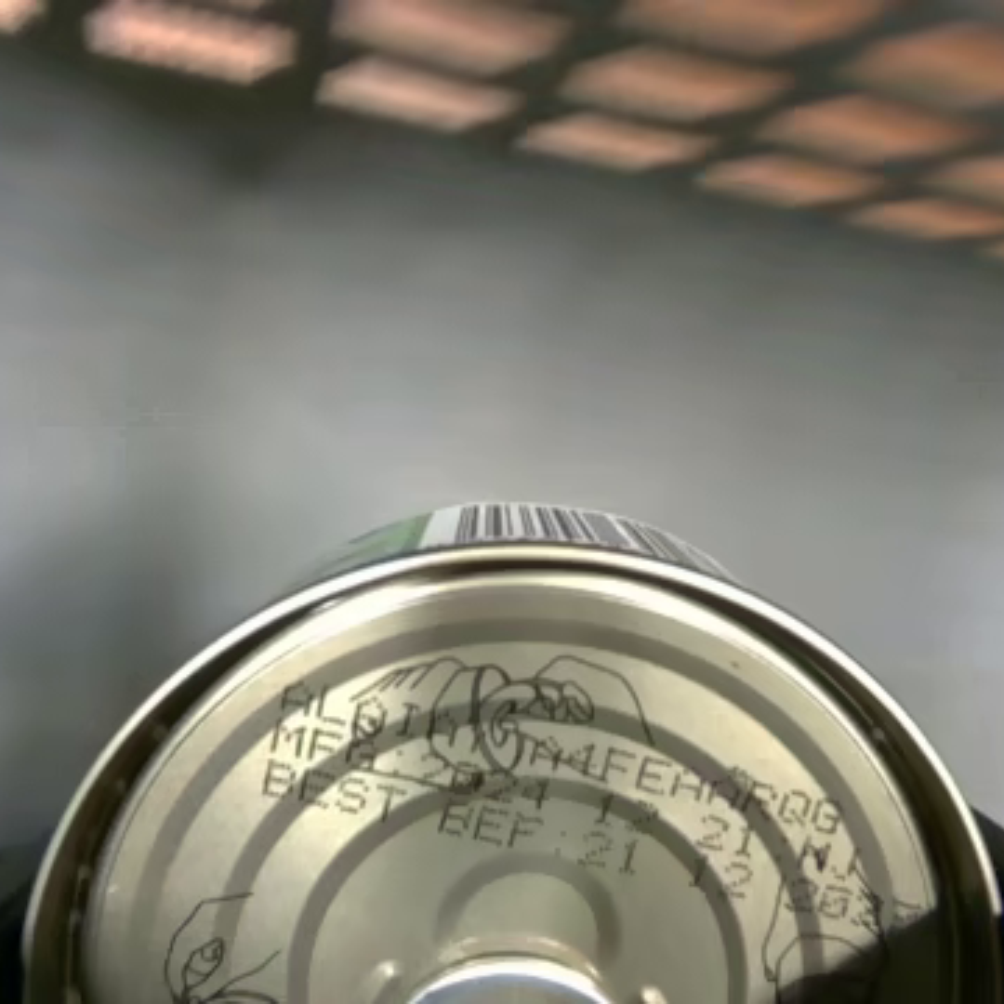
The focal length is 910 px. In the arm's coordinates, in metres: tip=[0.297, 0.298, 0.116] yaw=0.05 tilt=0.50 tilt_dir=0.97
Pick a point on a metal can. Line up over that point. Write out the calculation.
Metal can: pixel (522, 776)
Spot straight below the gripper: (519, 823)
Gap right in the picture ≈ -0.008 m
Gap up in the picture ≈ 0.015 m
Picture right, in the arm's axes = (cos(yaw), sin(yaw)) = (cos(0.05), sin(0.05)) = (0.999, 0.050)
Picture up, in the arm's axes = (-sin(yaw), cos(yaw)) = (-0.050, 0.999)
Move = gap right × picture right + gap up × picture up = -0.008 × (0.999, 0.050) + 0.015 × (-0.050, 0.999) = (-0.009, 0.015) m
New position = tip + move = (0.297, 0.298) + (-0.009, 0.015) = (0.288, 0.313) m
Distance to move = √((-0.009)² + 0.015²) = 0.017 m
Lined up to begin with (within 0.02 m)? 0.017 < 0.02, so yes
